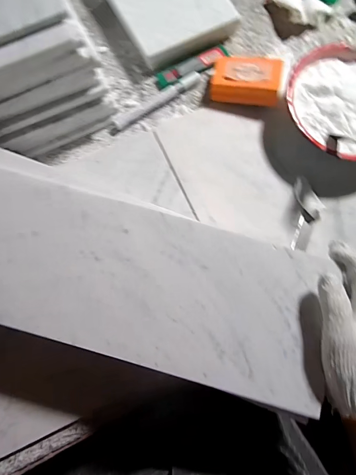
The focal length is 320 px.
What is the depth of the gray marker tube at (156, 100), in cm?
46.6
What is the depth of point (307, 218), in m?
0.421
